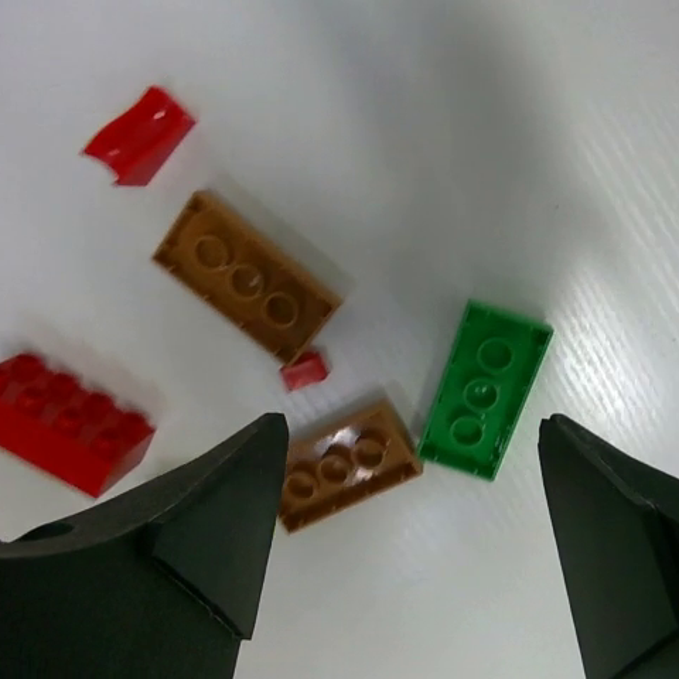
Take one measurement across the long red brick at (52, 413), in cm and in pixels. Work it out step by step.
Physical size ≈ 3.8 cm
Edge pixels: (26, 462), (73, 375)
Apparent size = √((73 - 26)² + (462 - 375)²) = 99 px
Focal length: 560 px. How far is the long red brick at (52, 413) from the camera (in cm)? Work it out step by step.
Depth = focal length · physical size / apparent size = 560 · 3.8 / 99 = 21.5 cm
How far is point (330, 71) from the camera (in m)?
0.19
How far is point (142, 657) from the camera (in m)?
0.07
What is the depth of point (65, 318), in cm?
22.2
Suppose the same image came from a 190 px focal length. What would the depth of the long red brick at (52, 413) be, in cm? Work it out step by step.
Depth = focal length · physical size / apparent size = 190 · 3.8 / 99 = 7.3 cm
